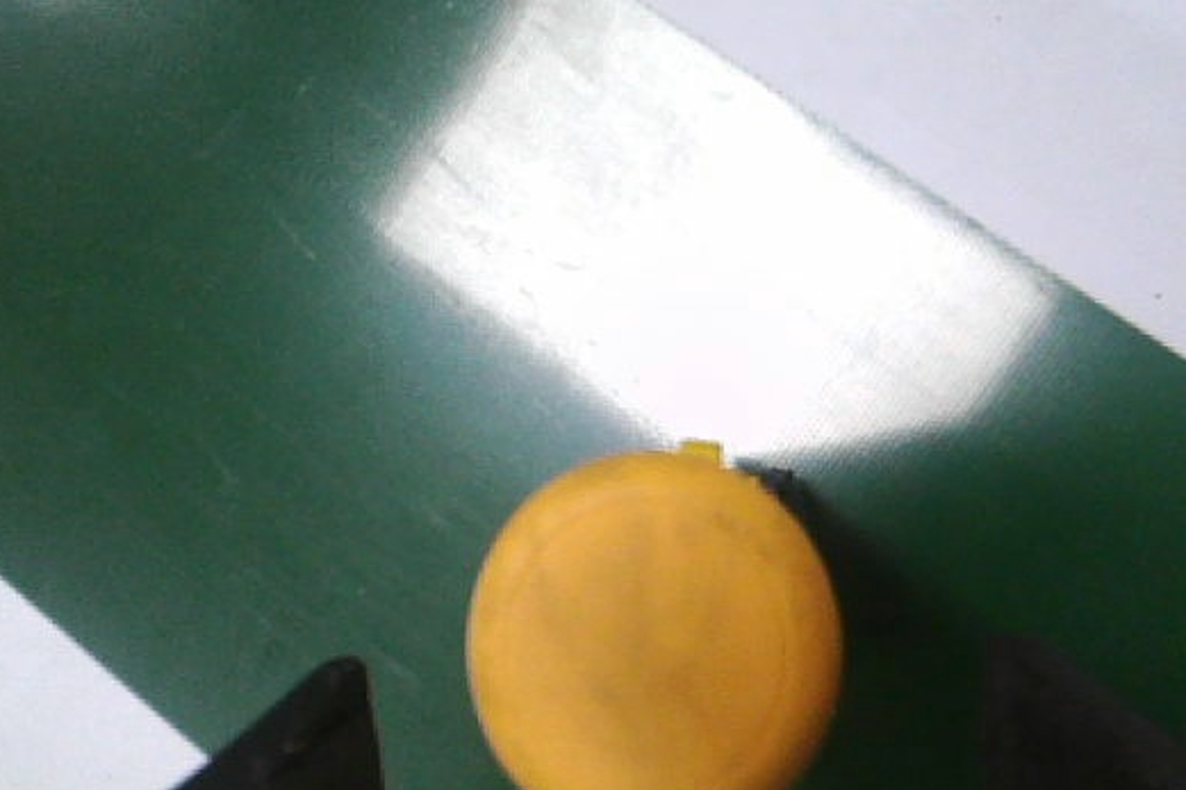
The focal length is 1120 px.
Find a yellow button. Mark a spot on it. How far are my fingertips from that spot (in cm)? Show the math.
Where the fingertips would meet: at (697, 736), depth ≈ 11.7 cm
Yellow button: at (659, 647), depth ≈ 11.7 cm
Forward = object depth - fingertip depth = 11.7 - 11.7 = 0.0 cm
Right of the fingertips ≈ -0.4 cm
Down from the fingertips ≈ -0.9 cm
Total distance = √(forward² + right² + down²) = √(0.0² + (-0.4)² + (-0.9)²) = 1.0 cm
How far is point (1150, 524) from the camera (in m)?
0.171
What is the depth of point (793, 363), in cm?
18.1
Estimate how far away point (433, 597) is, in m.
0.188
